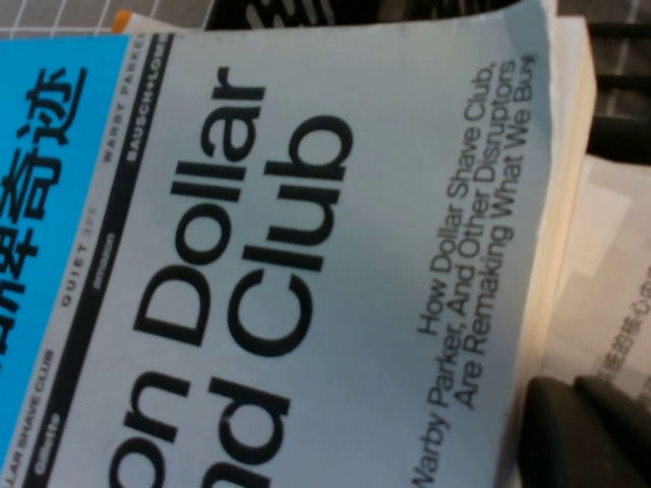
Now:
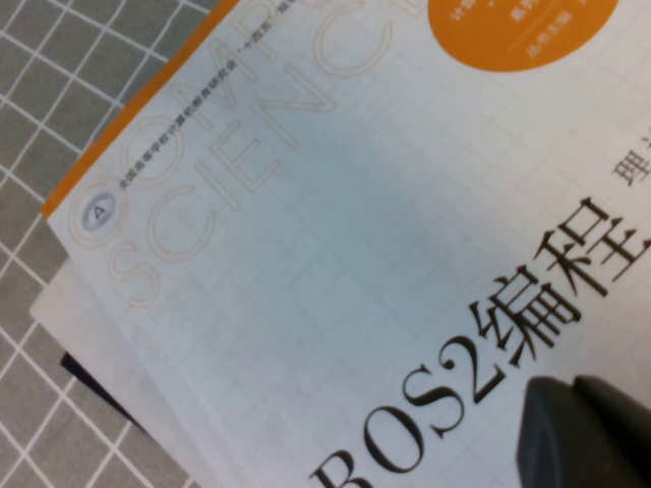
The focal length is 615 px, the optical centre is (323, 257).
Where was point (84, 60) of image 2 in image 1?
out of view
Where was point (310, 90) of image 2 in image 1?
hidden
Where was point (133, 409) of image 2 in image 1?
out of view
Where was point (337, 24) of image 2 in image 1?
hidden
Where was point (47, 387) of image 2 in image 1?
out of view
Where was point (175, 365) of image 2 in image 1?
out of view
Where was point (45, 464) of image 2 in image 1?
out of view
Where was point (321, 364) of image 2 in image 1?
out of view
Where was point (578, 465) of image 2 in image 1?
on the gripper
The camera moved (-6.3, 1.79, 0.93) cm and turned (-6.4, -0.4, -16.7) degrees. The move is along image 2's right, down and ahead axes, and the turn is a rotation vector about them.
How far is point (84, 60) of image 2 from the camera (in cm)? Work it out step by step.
Same point in image 1: out of view, so can't triangulate
Depth by eye ≈ 38.3 cm
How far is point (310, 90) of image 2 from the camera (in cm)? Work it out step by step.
Same point in image 1: hidden, so can't triangulate
Depth by eye ≈ 18.6 cm
